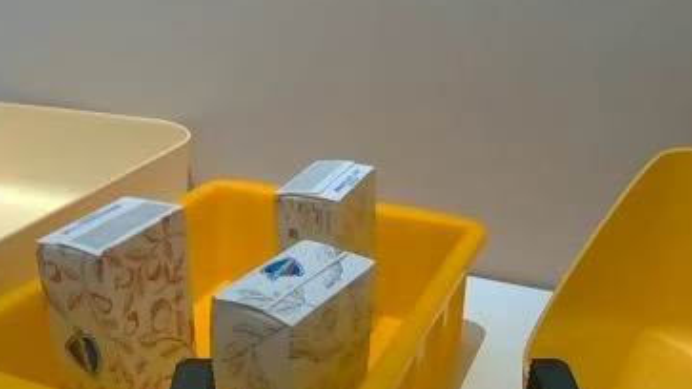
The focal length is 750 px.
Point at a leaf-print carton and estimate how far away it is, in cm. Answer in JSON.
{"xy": [115, 267], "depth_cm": 30.7}
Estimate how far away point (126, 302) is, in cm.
31.7
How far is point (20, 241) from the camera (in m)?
0.377
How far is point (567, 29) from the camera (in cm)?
45.1
